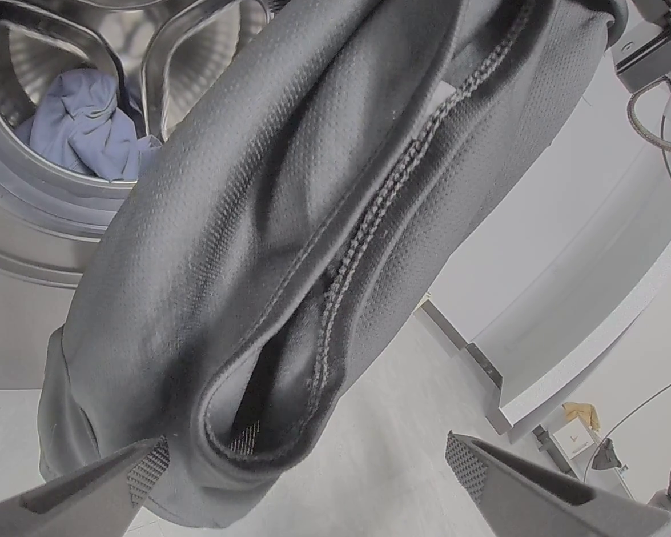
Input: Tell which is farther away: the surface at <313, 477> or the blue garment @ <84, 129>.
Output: Seen from the camera, of the surface at <313, 477> and the blue garment @ <84, 129> the further one is the surface at <313, 477>.
